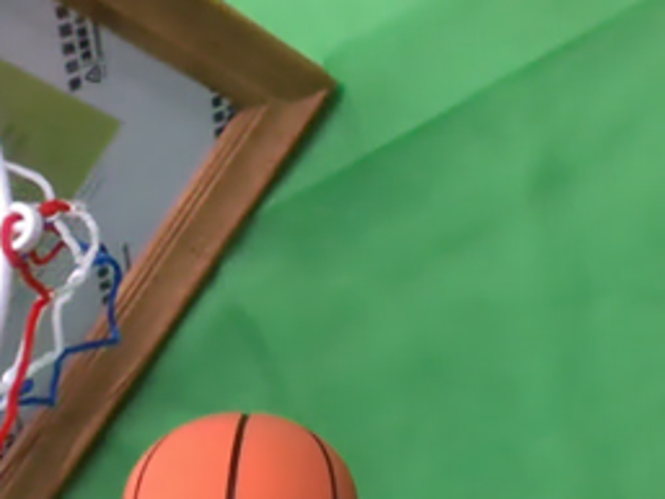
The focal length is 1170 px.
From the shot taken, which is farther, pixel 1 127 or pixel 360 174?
pixel 360 174

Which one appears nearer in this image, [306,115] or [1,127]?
[1,127]

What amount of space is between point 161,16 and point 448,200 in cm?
13.8

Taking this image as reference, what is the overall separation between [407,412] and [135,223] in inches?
5.23

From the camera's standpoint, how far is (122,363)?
1.589 feet

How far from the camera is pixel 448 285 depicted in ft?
1.54

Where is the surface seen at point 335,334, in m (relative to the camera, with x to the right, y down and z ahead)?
(0.001, 0.035, 0.481)

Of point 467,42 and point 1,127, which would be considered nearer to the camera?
point 1,127

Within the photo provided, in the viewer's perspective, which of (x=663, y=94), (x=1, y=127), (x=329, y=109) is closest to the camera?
(x=1, y=127)

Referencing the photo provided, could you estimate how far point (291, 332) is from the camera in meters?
0.48

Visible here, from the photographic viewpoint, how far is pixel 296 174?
485 mm

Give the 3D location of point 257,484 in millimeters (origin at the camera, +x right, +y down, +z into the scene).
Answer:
(-10, 32, 157)

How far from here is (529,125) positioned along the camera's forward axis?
46.4 centimetres

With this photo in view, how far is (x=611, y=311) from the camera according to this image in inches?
17.97

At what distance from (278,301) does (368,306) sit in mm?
38

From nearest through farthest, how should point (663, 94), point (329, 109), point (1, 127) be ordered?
point (1, 127) < point (663, 94) < point (329, 109)

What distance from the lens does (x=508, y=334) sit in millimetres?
465

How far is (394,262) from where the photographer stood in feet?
1.56

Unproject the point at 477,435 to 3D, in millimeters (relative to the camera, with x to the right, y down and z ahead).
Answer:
(57, 73, 468)

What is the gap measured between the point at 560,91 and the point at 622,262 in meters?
0.07

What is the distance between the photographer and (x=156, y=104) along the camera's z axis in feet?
1.44

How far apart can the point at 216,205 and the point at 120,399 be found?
97 millimetres

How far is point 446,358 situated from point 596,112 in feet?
0.37
